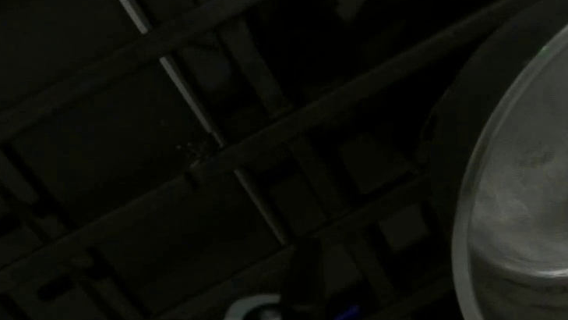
Prompt: Okay, the point at 230,36 versus the point at 158,142: which one's closer to the camera?
Response: point at 230,36

Prompt: Please identify which of the point at 534,189 and the point at 196,254 is nearest the camera.
Response: point at 534,189

Prompt: Does the point at 60,51 fall at a range of less than 6 inches from the camera?
Response: no

Prompt: Please estimate how far the point at 60,51 lies from the point at 158,142. Give it in inches.
Response: 2

Prompt: Of the point at 86,123 and the point at 210,0, which sits deeper in the scene?
Response: point at 86,123

